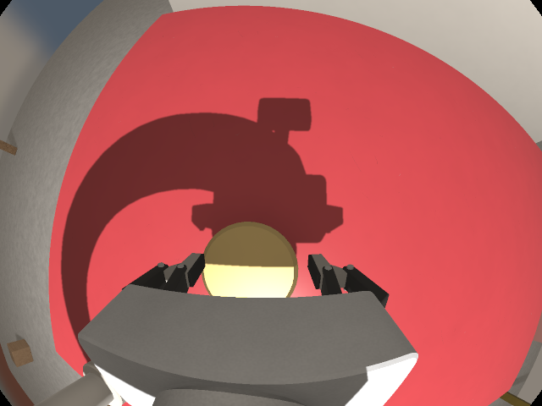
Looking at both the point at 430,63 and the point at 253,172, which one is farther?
the point at 430,63

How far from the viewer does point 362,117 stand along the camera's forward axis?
223mm

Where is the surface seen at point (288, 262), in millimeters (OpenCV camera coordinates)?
(14, 49, 163)

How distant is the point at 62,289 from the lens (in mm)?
191

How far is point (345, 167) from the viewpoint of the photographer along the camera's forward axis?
0.212 m

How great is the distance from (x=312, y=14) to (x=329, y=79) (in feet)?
0.631

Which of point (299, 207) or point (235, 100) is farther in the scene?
point (235, 100)

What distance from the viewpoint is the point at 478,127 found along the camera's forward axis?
222mm

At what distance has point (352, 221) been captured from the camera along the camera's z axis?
7.96 inches

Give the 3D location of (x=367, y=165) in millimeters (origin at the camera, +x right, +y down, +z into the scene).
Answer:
(109, -43, 212)

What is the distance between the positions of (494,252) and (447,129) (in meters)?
0.221

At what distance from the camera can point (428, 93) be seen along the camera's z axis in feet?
0.760

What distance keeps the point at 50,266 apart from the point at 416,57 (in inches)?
30.39

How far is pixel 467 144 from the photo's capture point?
216mm

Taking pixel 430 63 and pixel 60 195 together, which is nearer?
pixel 60 195

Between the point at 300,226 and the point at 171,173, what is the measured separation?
6.12 inches

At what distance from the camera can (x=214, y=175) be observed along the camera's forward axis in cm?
21.4

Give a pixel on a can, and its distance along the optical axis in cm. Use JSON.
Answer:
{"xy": [250, 262], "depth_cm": 16.4}
